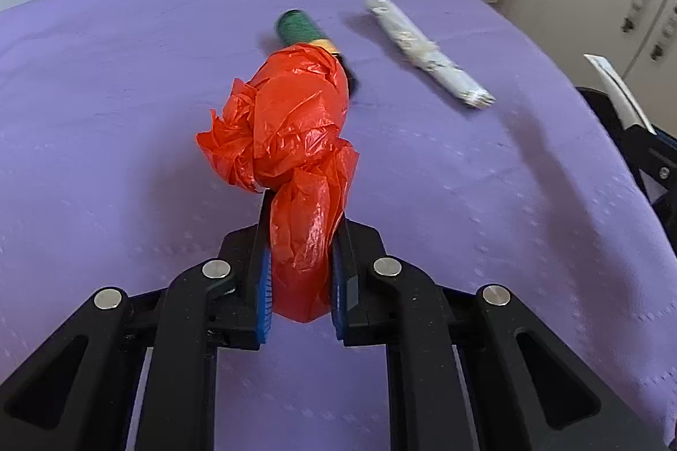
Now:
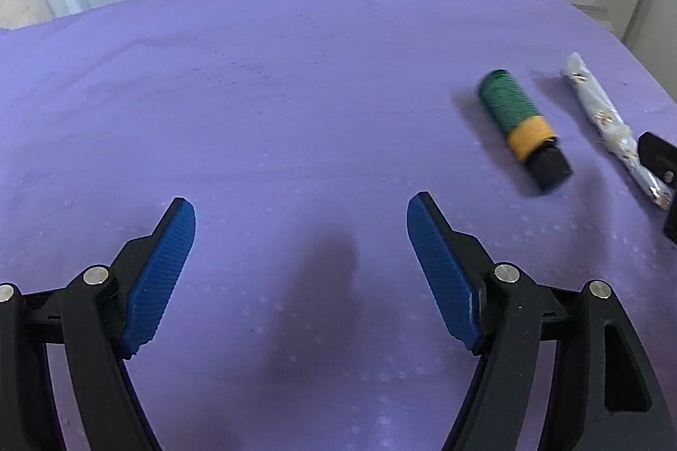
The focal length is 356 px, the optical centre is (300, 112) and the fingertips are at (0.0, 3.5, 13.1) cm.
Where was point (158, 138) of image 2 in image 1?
[39, 103]
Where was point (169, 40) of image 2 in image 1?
[48, 31]
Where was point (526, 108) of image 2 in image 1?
[312, 35]
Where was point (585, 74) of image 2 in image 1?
[386, 5]
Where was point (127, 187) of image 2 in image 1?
[17, 142]
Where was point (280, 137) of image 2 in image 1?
[126, 86]
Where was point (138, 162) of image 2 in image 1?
[25, 123]
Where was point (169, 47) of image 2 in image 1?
[48, 37]
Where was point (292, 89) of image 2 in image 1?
[137, 51]
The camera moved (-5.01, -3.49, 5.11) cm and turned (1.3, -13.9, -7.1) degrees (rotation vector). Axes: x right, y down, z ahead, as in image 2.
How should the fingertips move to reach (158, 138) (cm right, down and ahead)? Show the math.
Same point in image 1: (39, 103)
Lens distortion: too large to triangulate
Estimated depth: about 18.8 cm
Right of the camera: about -7.9 cm
Down from the camera: about 1.5 cm
Offset = (right, down, depth) - fingertips = (-7.9, 1.5, 18.8) - (0.0, 3.5, 13.1) = (-7.9, -2.0, 5.7) cm
Between the fingers? no
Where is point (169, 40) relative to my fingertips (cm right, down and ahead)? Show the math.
Same point in image 1: (48, 31)
Lens distortion: too large to triangulate
Estimated depth: about 25.5 cm
Right of the camera: about -10.0 cm
Down from the camera: about -5.5 cm
Offset = (right, down, depth) - fingertips = (-10.0, -5.5, 25.5) - (0.0, 3.5, 13.1) = (-10.0, -9.0, 12.4) cm
Between the fingers? no
